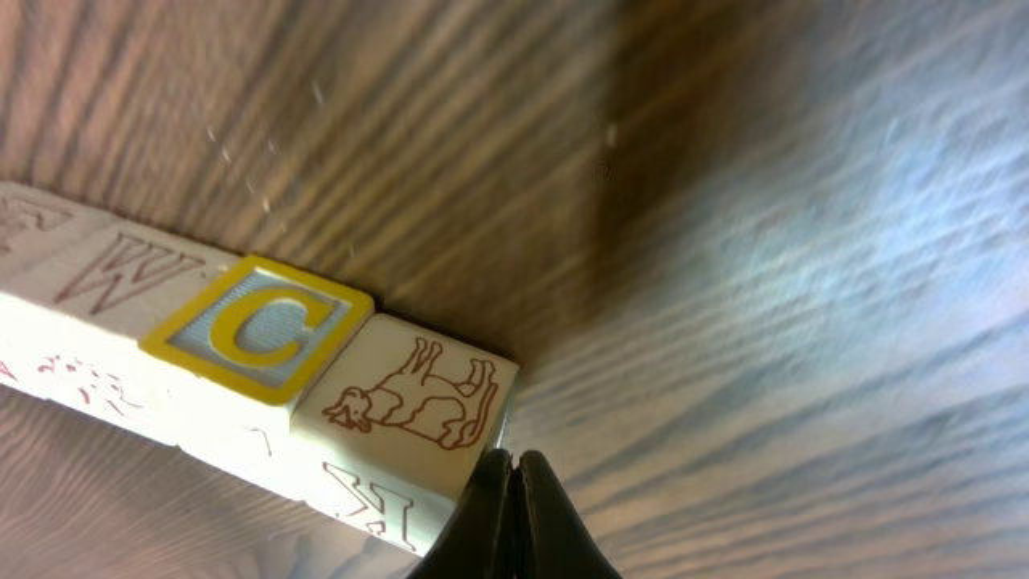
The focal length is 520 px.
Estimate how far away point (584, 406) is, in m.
0.10
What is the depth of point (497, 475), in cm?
8.1
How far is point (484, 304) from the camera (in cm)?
9.7
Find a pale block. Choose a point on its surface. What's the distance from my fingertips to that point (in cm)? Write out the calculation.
Where the fingertips would meet: pixel (508, 479), depth ≈ 9.5 cm
Pale block: pixel (87, 303), depth ≈ 9.4 cm
Ahead = object depth - fingertip depth = 9.4 - 9.5 = -0.1 cm
Right of the fingertips ≈ -7.7 cm
Down from the fingertips ≈ -3.2 cm
Total distance = √(ahead² + right² + down²) = √((-0.1)² + (-7.7)² + (-3.2)²) = 8.3 cm
